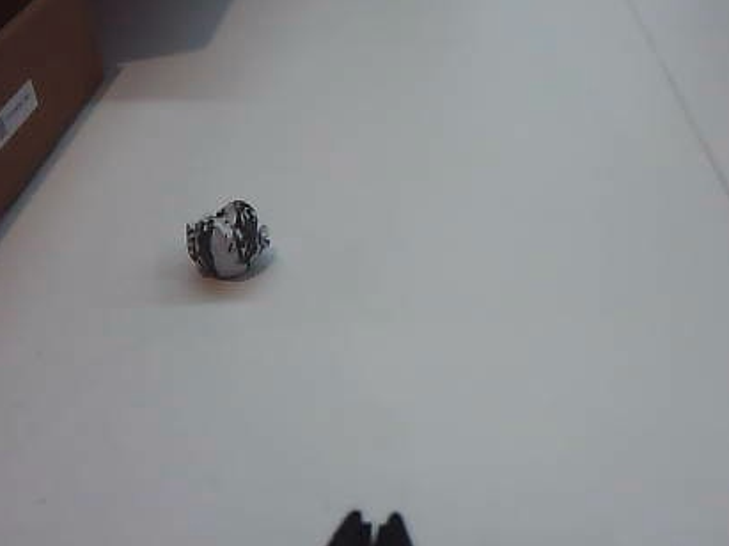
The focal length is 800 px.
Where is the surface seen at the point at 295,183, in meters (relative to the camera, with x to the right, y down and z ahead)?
(-0.031, -0.041, 0.371)

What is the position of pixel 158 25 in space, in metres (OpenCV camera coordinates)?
(-0.126, -0.153, 0.510)

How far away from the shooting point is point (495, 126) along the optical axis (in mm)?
398

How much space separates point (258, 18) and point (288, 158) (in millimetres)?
168

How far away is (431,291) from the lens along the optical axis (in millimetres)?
309

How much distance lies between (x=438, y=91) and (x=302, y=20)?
0.414 feet

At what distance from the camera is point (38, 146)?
1.265ft

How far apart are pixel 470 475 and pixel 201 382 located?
9.8 centimetres

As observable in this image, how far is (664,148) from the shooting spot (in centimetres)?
37.5

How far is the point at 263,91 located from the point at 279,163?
0.073 metres

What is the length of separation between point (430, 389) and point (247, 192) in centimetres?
14.2

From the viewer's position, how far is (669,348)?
0.910 ft

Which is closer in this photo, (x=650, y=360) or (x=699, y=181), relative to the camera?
(x=650, y=360)

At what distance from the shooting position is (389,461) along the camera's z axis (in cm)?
25.2

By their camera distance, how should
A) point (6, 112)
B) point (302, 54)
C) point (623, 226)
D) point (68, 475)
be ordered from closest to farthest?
point (68, 475)
point (623, 226)
point (6, 112)
point (302, 54)

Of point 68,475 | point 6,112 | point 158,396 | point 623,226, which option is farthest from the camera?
point 6,112

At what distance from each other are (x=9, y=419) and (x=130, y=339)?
0.148ft

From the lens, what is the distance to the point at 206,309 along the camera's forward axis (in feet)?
1.018

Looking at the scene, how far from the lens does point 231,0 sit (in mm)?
536

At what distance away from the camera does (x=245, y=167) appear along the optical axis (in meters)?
0.383

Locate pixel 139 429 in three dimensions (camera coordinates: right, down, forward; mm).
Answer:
(-71, 50, 270)

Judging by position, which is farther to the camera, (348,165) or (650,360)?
(348,165)

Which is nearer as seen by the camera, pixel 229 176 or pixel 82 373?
pixel 82 373
